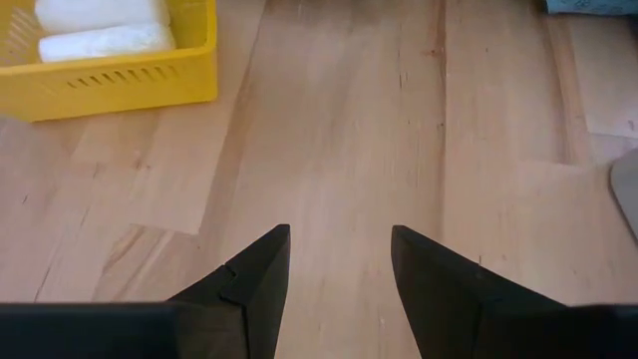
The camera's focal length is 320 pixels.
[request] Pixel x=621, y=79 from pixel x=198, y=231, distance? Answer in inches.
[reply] 11.8 inches
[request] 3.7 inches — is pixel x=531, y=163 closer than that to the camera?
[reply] no
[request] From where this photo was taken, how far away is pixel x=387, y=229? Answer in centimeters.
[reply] 18.6 centimeters
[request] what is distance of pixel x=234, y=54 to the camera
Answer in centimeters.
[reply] 22.9 centimeters
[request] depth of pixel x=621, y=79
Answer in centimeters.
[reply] 22.4 centimeters
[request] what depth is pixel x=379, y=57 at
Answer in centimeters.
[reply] 22.9 centimeters
